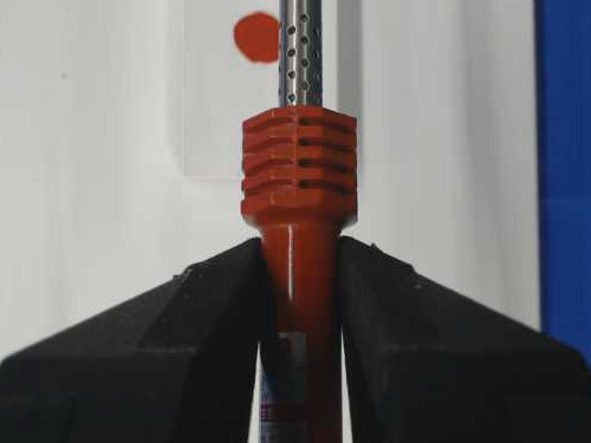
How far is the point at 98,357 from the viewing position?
81 millimetres

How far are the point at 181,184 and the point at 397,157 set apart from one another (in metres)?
0.08

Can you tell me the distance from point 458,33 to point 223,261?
0.20 m

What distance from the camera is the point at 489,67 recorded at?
307mm

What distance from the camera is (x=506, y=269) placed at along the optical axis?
1.007 feet

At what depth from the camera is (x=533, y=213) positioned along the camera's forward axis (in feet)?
1.02

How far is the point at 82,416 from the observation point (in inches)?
2.86

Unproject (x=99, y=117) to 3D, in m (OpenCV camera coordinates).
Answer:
(-0.071, -0.038, 0.280)

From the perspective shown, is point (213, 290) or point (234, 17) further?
point (234, 17)

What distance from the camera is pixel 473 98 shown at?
306 millimetres

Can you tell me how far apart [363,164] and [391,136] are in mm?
16

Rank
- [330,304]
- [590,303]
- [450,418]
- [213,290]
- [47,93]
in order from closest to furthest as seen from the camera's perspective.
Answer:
[450,418]
[213,290]
[330,304]
[47,93]
[590,303]

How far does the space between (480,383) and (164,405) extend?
32 millimetres

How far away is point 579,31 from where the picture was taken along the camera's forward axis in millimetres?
321

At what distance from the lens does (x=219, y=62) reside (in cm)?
28.0

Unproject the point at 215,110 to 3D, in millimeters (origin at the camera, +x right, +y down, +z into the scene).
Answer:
(-29, -40, 280)

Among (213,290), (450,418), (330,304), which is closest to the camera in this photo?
(450,418)

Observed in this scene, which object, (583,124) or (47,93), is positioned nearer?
(47,93)

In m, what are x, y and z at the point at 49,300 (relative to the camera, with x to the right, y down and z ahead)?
(-0.088, 0.028, 0.276)

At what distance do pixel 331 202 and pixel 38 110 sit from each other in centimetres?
16.4

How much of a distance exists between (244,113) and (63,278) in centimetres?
8.8

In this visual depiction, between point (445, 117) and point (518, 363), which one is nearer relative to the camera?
point (518, 363)

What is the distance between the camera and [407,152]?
300mm
